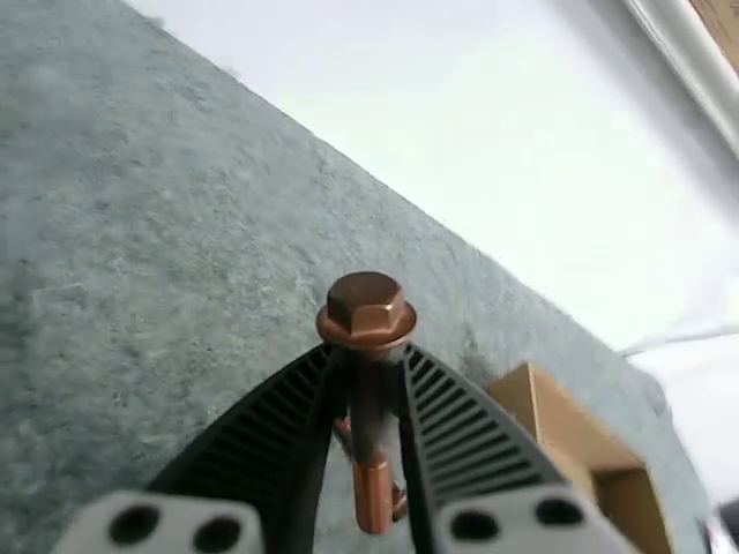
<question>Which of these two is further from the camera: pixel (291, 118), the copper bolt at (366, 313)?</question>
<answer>Pixel (291, 118).</answer>
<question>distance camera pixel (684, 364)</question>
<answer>75.4 centimeters.</answer>
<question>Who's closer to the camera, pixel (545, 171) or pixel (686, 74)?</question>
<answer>Pixel (686, 74).</answer>
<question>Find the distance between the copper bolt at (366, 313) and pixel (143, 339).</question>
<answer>16.3 centimeters.</answer>
